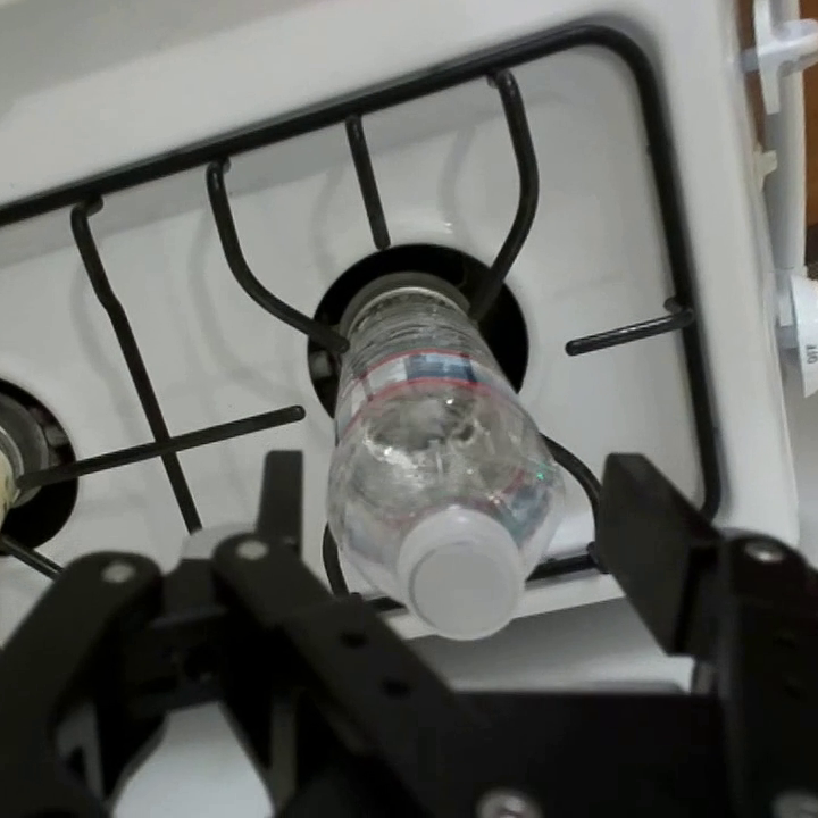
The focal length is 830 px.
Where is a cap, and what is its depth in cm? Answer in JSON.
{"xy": [459, 560], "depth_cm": 18.8}
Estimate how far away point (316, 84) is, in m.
0.34
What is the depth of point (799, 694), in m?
0.09
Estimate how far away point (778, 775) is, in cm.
7.3
